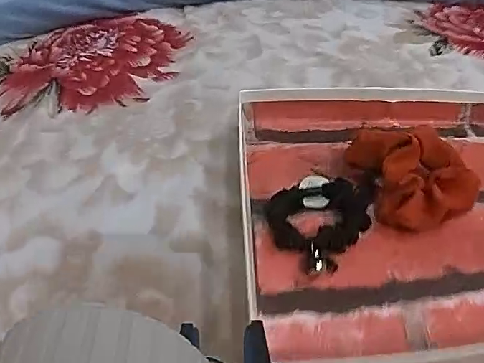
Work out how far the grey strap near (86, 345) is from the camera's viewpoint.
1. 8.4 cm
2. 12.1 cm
1
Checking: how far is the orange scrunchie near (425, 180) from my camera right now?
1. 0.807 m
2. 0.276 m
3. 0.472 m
2
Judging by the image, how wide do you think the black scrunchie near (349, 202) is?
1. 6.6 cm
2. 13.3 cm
1
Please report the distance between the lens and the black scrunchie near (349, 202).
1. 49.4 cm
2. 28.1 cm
2
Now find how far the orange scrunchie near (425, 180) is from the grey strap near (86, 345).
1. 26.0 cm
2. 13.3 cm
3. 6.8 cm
1
